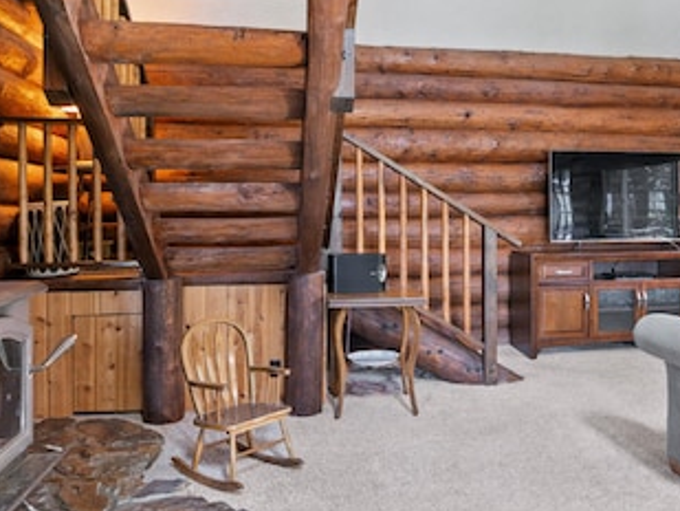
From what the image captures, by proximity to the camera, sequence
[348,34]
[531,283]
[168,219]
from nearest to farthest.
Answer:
[348,34]
[168,219]
[531,283]

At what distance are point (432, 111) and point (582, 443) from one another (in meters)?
3.20

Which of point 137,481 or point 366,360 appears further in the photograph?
point 366,360

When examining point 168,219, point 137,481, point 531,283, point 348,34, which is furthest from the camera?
point 531,283

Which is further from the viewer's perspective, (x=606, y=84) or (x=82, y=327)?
(x=606, y=84)

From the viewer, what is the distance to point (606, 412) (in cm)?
389

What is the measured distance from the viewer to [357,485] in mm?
3041

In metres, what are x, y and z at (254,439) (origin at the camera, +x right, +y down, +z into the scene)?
(-0.42, 0.92, 3.66)

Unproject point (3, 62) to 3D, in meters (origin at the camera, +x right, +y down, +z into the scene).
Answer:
(-1.87, -1.09, 4.08)

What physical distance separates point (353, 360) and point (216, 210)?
136 cm

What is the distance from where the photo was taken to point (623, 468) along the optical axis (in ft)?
10.1

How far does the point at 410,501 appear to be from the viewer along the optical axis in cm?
285

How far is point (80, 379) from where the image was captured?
13.5 feet

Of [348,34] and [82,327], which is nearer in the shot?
[348,34]

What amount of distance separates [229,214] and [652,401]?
2.72m

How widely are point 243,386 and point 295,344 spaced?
475 millimetres

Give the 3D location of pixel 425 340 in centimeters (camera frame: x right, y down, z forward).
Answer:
(59, 56, 467)

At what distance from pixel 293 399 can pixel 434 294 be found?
2.08m

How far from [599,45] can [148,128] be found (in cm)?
388

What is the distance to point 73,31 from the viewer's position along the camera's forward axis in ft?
8.36

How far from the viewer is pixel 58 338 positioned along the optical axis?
4084 millimetres

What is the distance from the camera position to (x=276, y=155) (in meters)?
3.33

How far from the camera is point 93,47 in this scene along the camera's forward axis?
105 inches
